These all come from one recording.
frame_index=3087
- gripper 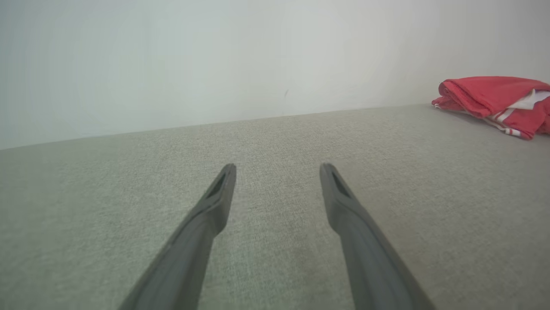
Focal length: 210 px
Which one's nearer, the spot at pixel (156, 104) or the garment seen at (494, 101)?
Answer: the garment seen at (494, 101)
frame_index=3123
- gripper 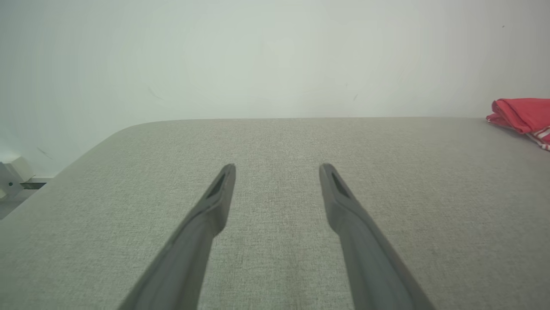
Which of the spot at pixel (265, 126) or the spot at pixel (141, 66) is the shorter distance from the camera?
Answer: the spot at pixel (265, 126)
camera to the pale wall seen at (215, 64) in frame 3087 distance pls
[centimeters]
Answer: ~44.1 centimetres
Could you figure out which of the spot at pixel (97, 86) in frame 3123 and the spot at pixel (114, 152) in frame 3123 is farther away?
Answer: the spot at pixel (97, 86) in frame 3123
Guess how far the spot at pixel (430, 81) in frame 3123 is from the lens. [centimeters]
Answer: ~60.8 centimetres
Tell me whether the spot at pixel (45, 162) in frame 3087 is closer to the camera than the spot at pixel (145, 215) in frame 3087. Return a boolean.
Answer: false
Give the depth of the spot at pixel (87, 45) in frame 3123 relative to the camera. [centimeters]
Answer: ~52.9 centimetres
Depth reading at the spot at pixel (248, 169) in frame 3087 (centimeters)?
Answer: ~20.7 centimetres
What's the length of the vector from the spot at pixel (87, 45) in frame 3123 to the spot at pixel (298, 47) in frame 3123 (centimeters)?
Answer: ~57.2 centimetres
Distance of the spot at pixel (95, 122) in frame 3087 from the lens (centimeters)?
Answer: ~42.5 centimetres
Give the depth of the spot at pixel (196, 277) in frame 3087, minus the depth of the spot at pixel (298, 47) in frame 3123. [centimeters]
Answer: -48.9 centimetres
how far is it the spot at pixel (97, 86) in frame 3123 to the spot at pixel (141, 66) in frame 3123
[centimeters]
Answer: ~15.8 centimetres
